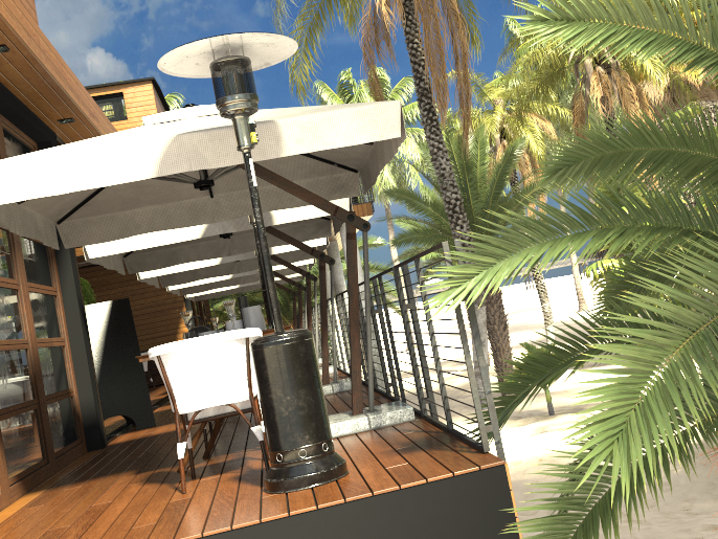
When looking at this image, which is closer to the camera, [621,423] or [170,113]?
[621,423]

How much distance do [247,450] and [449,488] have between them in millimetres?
2552

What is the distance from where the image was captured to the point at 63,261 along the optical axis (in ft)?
28.5

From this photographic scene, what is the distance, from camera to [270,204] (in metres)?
7.48

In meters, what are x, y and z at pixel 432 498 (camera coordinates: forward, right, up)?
(3.99, 0.32, -0.97)

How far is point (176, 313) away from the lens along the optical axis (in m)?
21.9

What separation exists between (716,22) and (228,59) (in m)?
2.29

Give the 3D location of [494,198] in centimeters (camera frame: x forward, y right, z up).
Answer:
(2070, 305, 160)

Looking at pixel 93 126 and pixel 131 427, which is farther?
pixel 131 427

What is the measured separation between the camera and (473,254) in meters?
4.29

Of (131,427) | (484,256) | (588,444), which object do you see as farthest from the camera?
(131,427)

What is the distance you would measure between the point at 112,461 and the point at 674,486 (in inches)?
246

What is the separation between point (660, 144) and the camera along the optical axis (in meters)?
5.06

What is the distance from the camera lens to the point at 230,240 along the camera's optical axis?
10794 mm

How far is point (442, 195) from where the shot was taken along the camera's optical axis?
19.9 m

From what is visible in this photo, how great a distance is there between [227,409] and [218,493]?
0.85m

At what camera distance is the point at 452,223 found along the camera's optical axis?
1967 cm

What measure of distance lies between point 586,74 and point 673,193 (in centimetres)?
1836

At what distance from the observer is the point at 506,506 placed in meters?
4.02

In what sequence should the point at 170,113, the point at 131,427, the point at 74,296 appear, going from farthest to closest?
the point at 131,427 > the point at 74,296 > the point at 170,113

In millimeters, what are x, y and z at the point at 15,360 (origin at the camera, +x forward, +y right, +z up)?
(6847, -2430, -637)

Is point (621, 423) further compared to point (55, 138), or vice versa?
point (55, 138)

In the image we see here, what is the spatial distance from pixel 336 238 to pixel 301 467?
2313 cm
